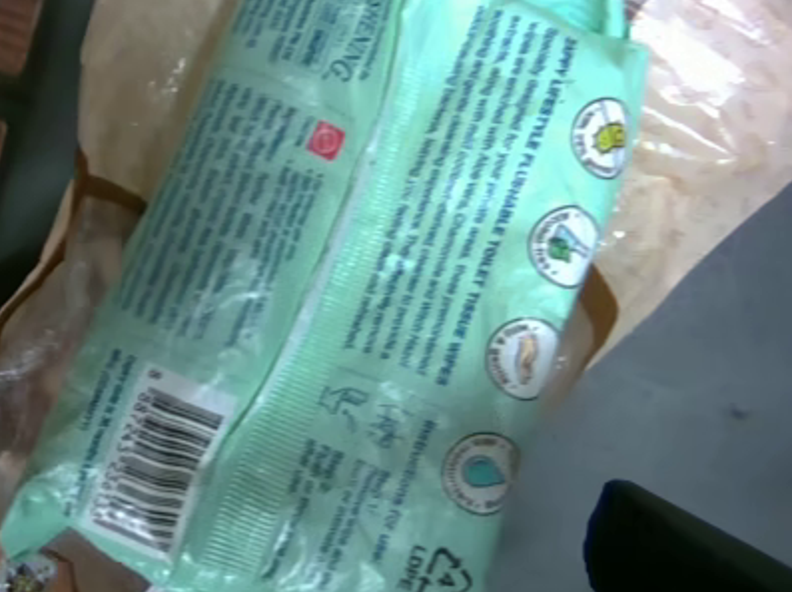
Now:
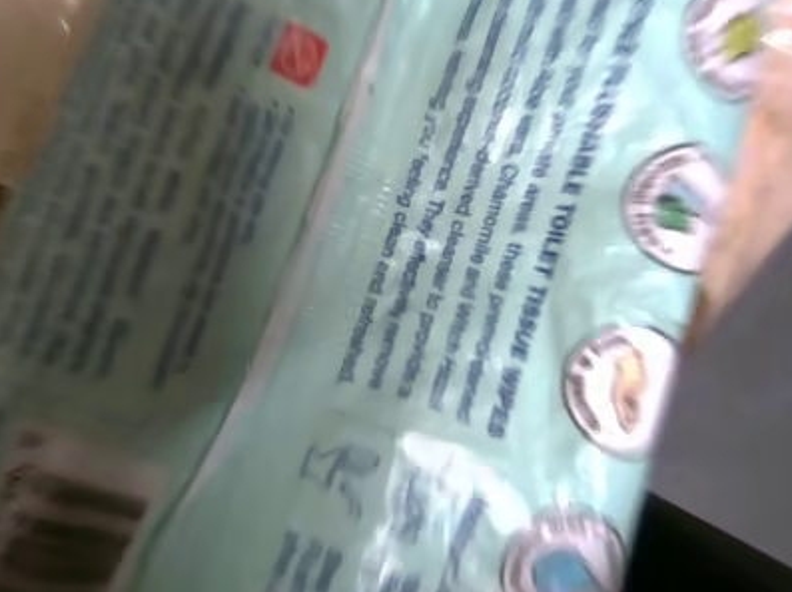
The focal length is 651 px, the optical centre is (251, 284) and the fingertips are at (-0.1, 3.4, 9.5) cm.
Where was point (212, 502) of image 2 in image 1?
[263, 419]
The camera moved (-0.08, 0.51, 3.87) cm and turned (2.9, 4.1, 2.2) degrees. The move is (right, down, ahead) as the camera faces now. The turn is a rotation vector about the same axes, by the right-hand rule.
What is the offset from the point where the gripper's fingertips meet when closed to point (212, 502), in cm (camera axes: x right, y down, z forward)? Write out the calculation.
Match in image 1: (263, 419)
Lens distortion: small
With the camera's turn undone = (263, 419) rotated by (-2.9, -4.1, -2.2) degrees = (222, 454)
Disparity in y = 454 - 502 = -48 px
Pixels from centre = 454 - 284 = 170 px
Depth = (focal length · move down - pixels from centre · move ahead) / disparity = (651 · 0.51 - 170 · 3.87) / (-48) = (332.01 - 657.9) / (-48) = -325.89 / (-48) = 6.8 cm
Right of the camera = (x - centre x) · depth / focal length = (212 - 251) · 6.8 / 651 = -0.4 cm
Down from the camera = (y - centre y) · depth / focal length = (502 - 284) · 6.8 / 651 = 2.3 cm
From the fingertips = (right, down, depth) - fingertips = (-0.4, 2.3, 6.8) - (-0.1, 3.4, 9.5) = (-0.3, -1.1, -2.7) cm
Between the fingers? no
